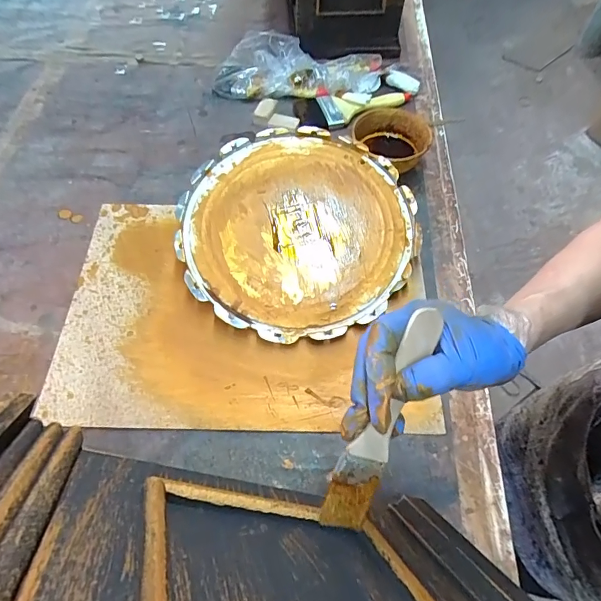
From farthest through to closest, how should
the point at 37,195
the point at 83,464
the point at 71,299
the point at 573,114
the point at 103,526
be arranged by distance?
1. the point at 573,114
2. the point at 37,195
3. the point at 71,299
4. the point at 83,464
5. the point at 103,526

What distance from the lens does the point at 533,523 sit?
611 millimetres

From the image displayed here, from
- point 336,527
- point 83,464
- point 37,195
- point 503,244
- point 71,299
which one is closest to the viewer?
point 83,464

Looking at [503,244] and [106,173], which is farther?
[503,244]

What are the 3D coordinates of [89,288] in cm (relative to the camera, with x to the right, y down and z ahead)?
(-27.1, -1.5, 53.8)

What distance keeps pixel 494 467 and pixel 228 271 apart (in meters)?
0.366

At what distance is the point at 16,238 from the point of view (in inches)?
22.84

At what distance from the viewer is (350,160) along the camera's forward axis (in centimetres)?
57.6

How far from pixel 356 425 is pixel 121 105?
71.0 cm

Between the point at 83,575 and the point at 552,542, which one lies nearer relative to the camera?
the point at 83,575

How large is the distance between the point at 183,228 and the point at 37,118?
1.326 feet

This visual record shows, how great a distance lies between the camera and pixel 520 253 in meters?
1.379

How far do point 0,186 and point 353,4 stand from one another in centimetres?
62.3

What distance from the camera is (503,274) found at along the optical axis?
134.2cm

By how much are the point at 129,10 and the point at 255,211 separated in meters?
0.643

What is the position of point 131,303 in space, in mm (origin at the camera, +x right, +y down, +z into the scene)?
(-213, 4, 526)

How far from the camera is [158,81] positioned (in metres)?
0.750

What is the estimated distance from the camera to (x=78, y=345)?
49.9 centimetres

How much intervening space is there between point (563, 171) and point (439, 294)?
50.15 inches

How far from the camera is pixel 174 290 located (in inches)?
21.20

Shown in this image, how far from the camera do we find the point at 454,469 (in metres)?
0.429

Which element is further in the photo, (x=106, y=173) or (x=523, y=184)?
(x=523, y=184)

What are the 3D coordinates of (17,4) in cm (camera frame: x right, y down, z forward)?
(-61.2, -64.1, 90.3)
